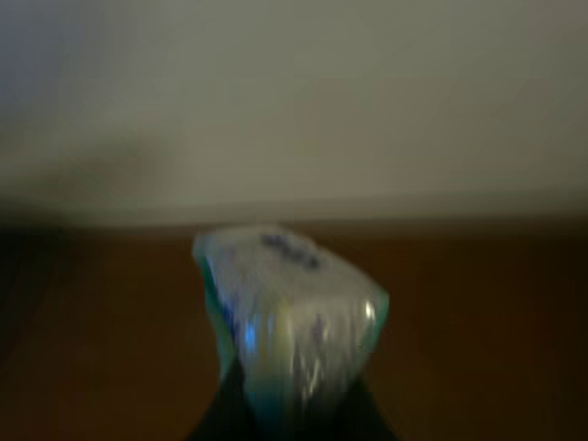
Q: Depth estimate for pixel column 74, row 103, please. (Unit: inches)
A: Approximately 8.3 inches
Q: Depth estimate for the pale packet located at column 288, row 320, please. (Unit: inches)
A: Approximately 2.9 inches
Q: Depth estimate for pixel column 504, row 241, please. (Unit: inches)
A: Approximately 14.6 inches
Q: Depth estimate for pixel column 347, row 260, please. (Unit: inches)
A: Approximately 13.1 inches
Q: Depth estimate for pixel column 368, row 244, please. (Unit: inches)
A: Approximately 13.6 inches
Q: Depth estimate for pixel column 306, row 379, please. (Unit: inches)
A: Approximately 2.8 inches
